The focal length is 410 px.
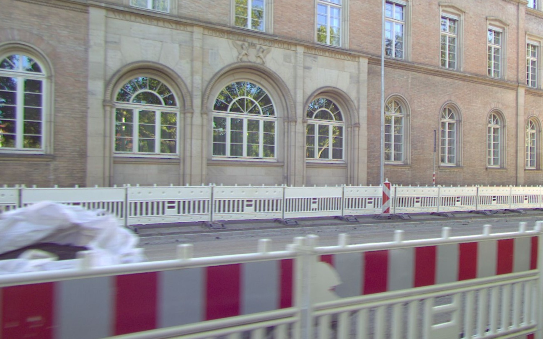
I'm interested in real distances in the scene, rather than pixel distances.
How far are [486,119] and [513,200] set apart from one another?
191 inches

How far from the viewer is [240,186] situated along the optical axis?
38.6ft

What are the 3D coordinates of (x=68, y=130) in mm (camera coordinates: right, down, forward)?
(-5550, -1039, 11829)

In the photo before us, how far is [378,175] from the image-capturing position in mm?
15981

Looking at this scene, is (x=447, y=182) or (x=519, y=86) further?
(x=519, y=86)

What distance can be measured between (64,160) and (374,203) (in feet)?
31.1

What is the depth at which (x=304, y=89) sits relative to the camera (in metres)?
15.0

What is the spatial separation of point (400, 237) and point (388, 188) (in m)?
4.08

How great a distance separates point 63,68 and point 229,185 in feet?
18.0

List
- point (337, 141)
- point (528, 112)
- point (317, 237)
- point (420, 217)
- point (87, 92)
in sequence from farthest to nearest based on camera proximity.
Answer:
point (528, 112), point (337, 141), point (420, 217), point (87, 92), point (317, 237)

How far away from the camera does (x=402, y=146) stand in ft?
56.5

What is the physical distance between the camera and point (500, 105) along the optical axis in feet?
65.1

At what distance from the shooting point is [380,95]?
16.4 metres

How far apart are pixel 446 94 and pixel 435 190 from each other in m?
5.47

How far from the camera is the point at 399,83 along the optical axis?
1699 cm

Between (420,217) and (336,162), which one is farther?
(336,162)

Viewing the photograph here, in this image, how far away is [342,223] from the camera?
1227cm

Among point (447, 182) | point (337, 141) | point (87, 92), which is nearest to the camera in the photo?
point (87, 92)

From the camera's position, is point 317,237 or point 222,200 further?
point 222,200

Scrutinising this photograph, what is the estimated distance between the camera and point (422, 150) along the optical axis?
1754 cm

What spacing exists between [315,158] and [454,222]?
546 centimetres

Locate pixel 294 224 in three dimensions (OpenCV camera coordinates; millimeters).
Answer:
(666, 1506, 11625)

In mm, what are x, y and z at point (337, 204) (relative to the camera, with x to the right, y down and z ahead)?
(2148, 1103, 13191)
